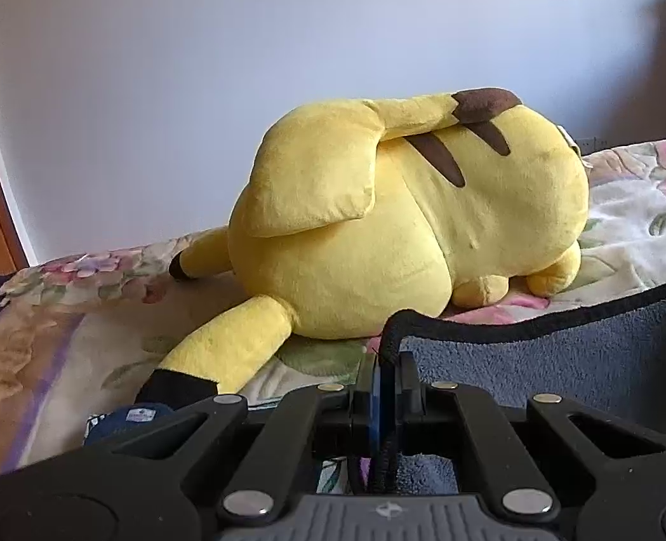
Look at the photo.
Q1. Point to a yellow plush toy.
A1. (412, 221)

